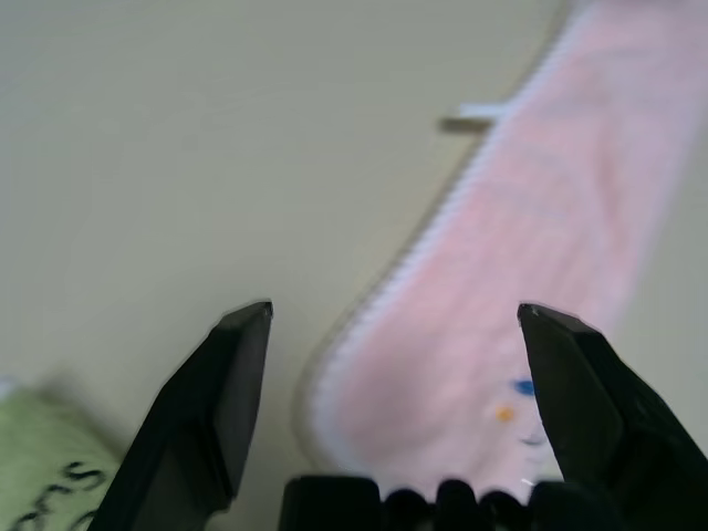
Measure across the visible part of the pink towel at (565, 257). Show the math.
Actual size: about 12.0 cm
Edge pixels: (448, 196), (630, 291)
Apparent size = sqrt((630 - 448)^2 + (291 - 196)^2) = 205 px
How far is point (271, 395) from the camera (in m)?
0.223
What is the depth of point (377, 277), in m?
0.254
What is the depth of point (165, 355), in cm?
23.1
